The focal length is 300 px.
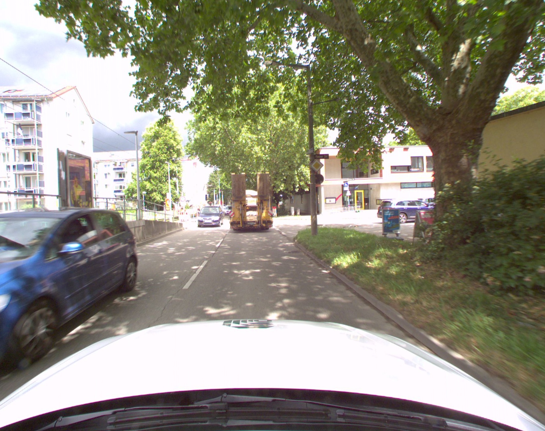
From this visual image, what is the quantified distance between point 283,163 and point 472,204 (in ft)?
105

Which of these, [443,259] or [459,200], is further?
[459,200]

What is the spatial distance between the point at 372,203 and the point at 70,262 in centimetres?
4012

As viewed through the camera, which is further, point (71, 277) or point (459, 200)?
point (459, 200)

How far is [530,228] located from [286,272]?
13.9 ft

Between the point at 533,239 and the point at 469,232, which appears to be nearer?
the point at 533,239

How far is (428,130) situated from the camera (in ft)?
22.3

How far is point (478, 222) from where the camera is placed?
17.9ft

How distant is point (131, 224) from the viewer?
589 cm

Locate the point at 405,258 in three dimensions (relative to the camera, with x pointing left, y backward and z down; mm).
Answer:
(-2633, -6443, 839)

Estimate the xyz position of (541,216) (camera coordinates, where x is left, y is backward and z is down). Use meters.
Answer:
(-3.14, -3.91, 0.01)

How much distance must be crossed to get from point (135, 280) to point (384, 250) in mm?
5583

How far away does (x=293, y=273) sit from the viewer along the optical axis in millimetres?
6890

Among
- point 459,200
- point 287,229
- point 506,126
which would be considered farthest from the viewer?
point 287,229

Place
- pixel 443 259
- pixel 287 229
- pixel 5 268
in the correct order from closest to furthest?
pixel 5 268 → pixel 443 259 → pixel 287 229

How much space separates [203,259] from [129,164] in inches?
2896

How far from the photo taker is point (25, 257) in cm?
335

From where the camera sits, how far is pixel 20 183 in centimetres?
2948

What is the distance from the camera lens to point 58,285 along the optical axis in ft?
10.7

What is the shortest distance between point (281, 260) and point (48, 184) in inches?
1366

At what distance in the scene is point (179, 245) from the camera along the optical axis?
467 inches

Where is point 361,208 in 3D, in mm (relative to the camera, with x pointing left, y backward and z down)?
(-11403, -40986, -1007)

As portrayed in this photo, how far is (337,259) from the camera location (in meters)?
7.25
